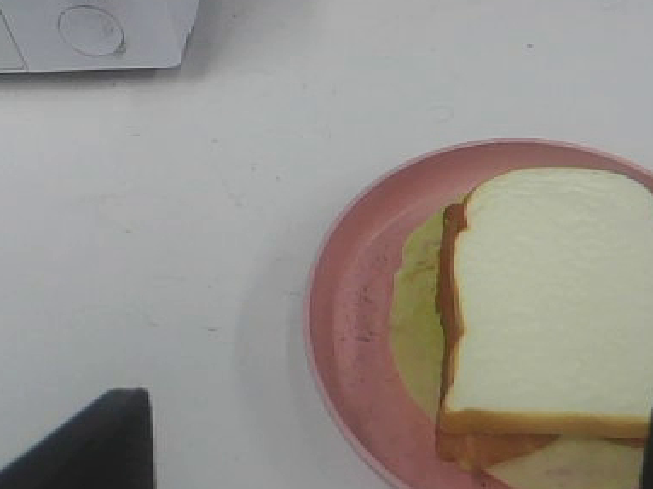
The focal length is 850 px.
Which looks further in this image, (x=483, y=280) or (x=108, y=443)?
(x=483, y=280)

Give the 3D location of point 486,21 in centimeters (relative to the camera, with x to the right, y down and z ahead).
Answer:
(10.7, -14.9, 56.0)

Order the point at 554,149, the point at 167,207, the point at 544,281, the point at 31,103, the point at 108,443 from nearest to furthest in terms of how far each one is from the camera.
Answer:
the point at 108,443 < the point at 544,281 < the point at 554,149 < the point at 167,207 < the point at 31,103

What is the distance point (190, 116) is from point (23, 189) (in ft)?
0.33

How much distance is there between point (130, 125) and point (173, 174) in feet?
0.17

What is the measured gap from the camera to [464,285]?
36.5cm

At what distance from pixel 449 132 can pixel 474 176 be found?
0.194 feet

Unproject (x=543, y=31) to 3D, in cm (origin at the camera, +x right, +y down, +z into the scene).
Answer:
(14.2, -14.0, 54.9)

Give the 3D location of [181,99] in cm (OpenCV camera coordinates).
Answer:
(-8.8, -8.9, 53.2)

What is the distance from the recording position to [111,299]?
442mm

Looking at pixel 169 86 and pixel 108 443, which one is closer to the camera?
pixel 108 443

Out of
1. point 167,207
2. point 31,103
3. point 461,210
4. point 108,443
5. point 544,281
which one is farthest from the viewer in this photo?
point 31,103

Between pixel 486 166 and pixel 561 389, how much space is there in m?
0.15

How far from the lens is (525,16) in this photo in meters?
0.56

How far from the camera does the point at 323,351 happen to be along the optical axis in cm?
39.1

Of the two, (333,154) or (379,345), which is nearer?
(379,345)

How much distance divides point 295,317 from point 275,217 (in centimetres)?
6.7

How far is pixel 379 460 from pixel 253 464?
0.06 meters

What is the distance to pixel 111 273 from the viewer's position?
1.482 feet

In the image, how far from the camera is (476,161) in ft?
1.46

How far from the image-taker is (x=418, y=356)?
15.03 inches

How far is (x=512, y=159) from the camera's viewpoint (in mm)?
444

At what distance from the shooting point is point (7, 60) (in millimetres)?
525
